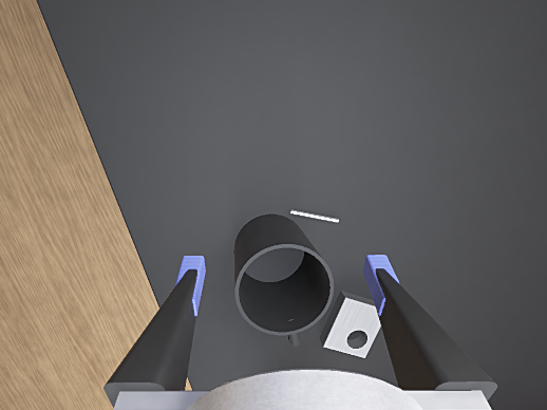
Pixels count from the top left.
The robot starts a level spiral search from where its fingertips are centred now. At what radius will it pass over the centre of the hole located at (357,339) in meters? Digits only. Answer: 0.210
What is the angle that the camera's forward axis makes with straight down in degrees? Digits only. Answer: 13
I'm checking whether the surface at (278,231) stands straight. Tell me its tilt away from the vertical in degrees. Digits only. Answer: 0
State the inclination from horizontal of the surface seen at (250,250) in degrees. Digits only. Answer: 89
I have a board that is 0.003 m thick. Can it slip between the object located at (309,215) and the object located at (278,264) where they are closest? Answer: yes
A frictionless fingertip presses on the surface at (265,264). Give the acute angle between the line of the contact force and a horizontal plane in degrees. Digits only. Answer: 90
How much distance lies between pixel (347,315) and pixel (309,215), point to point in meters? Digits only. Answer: 0.124
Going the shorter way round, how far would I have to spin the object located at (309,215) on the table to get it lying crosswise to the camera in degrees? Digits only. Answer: 13
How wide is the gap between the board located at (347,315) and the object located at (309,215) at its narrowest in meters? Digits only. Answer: 0.083
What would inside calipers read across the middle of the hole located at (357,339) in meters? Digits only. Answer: 0.025
